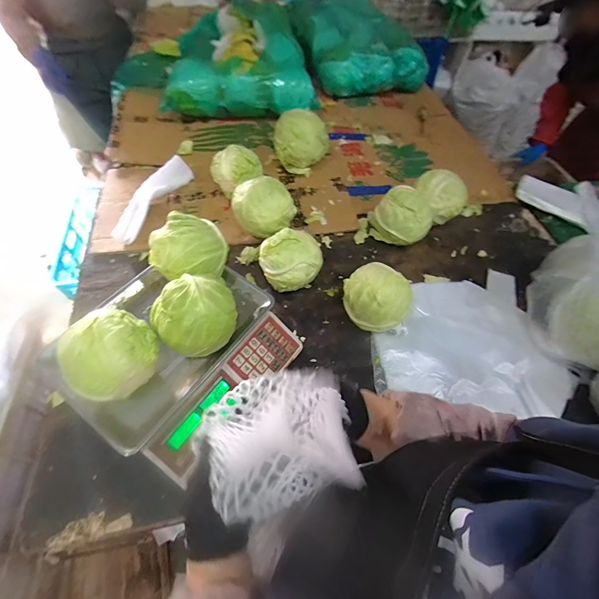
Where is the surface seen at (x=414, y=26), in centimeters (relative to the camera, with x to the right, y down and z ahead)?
(61.3, -145.5, 175.0)

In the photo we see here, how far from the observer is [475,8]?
165.0cm

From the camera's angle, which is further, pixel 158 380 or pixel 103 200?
pixel 103 200

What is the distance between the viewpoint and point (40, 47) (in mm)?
1266

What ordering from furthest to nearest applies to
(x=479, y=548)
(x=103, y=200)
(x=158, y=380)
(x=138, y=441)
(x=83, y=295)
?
(x=103, y=200) > (x=83, y=295) > (x=158, y=380) > (x=138, y=441) > (x=479, y=548)

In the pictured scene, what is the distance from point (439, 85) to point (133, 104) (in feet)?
6.328

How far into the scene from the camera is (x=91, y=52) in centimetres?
133.6

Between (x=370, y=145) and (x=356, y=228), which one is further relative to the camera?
(x=370, y=145)

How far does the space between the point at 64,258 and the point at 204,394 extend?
4.766 feet

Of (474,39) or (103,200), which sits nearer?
(103,200)

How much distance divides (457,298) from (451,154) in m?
0.647

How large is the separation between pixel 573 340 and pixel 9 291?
243.5cm

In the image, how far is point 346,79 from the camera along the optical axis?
121.8cm

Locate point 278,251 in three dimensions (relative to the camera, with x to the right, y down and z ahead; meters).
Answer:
(-0.042, -0.099, 0.676)

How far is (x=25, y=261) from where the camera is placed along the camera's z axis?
1943mm

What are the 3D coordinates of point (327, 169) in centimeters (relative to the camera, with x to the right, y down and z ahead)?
(8.7, -39.9, 101.1)

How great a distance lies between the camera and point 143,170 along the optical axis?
968 millimetres

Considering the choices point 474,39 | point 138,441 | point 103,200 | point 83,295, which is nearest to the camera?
point 138,441

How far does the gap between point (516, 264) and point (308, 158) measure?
64.5 cm

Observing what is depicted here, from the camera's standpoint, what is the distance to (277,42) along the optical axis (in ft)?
3.668

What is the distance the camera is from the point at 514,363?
685 mm

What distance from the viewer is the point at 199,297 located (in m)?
0.483

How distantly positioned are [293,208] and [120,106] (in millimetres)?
855
